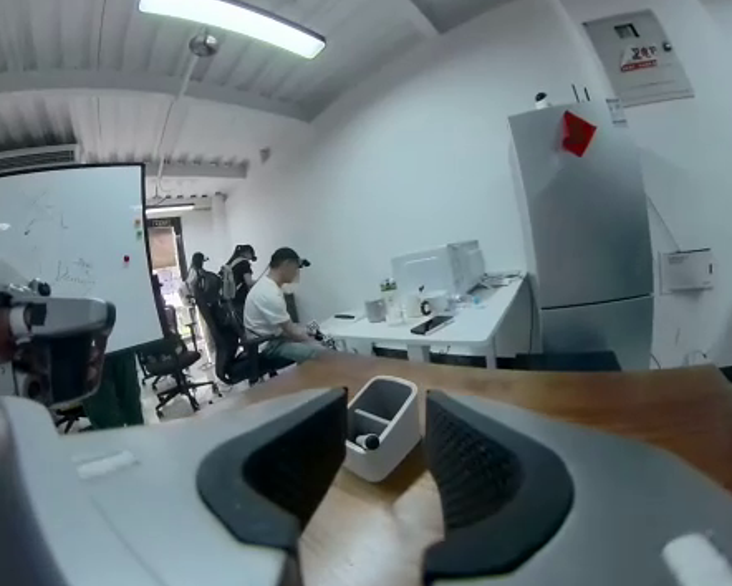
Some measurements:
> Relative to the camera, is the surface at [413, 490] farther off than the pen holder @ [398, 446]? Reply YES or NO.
NO
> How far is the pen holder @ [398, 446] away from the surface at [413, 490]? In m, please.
approximately 0.06 metres
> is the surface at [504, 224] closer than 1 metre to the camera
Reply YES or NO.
NO
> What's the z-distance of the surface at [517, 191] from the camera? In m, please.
approximately 1.14 metres
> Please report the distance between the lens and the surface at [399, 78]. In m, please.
approximately 1.70 metres
